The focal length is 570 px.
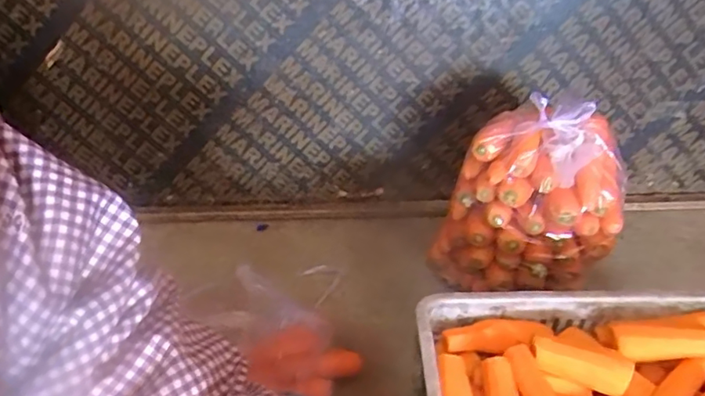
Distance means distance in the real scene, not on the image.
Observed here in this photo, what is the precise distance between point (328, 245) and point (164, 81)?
441 millimetres

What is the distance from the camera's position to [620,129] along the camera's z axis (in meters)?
1.11

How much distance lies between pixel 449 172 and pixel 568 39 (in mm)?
329

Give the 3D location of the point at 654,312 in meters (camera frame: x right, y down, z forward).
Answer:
(0.345, 0.131, 0.652)

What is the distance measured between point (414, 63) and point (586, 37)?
313 millimetres

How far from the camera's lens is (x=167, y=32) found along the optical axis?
1.05m

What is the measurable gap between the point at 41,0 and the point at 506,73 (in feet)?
2.78

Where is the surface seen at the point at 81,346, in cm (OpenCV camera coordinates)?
(-11.8, 6.4, 24.8)

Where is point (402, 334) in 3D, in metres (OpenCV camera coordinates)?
(0.080, 0.221, 0.920)

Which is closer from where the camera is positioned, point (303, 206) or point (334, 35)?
point (334, 35)

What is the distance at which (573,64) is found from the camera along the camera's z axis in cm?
107.2

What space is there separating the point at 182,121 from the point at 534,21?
0.68 m

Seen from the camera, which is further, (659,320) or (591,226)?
(591,226)

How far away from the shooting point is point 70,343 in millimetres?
246

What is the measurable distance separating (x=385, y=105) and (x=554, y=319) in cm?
55.9

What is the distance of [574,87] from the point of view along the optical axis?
1096 millimetres

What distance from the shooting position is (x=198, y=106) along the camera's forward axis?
1.10 m

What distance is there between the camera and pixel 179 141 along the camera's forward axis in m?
1.12

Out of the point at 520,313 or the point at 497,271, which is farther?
the point at 497,271

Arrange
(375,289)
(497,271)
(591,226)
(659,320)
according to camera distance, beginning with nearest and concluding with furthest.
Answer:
(659,320)
(591,226)
(497,271)
(375,289)

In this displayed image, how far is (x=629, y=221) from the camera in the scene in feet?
3.64

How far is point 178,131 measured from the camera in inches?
43.75

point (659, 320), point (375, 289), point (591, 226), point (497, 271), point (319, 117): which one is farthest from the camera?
point (319, 117)
